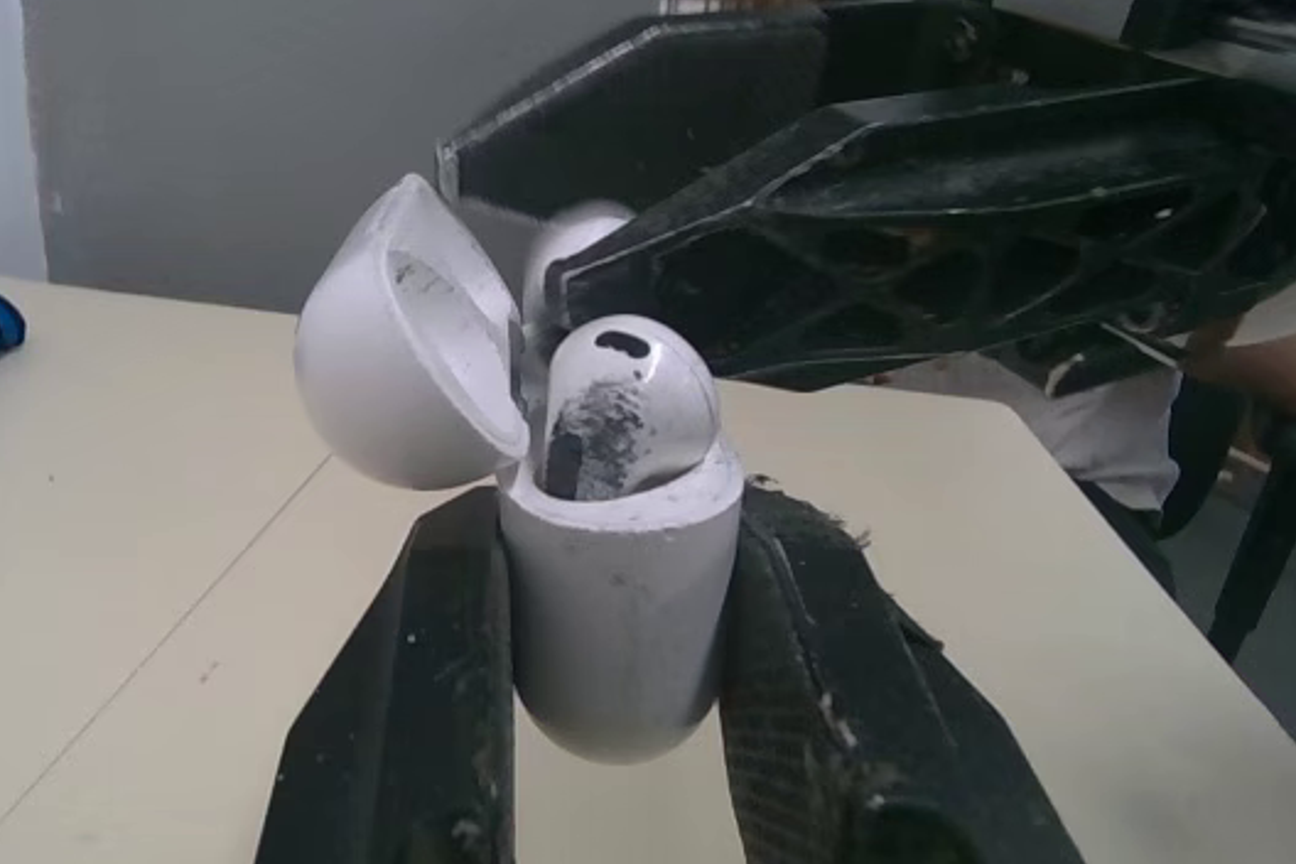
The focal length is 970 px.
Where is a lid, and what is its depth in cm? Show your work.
Position in the image: (408, 335)
Edges: (350, 235), (472, 479)
Size in the image = √((472 − 350)² + (479 − 235)²) = 273 px
True size ≈ 2.3 cm
Depth = focal length × true size ÷ size in the image = 970 × 2.3 ÷ 273 = 8.2 cm
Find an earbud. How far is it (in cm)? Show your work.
Position in the image: (632, 393)
Edges: (629, 317), (629, 494)
Size in the image = 494 − 317 = 177 px
True size ≈ 1.4 cm
Depth = focal length × true size ÷ size in the image = 970 × 1.4 ÷ 177 = 7.7 cm
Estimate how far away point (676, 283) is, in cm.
8.8
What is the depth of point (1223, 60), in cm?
9.8
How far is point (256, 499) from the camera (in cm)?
41.8
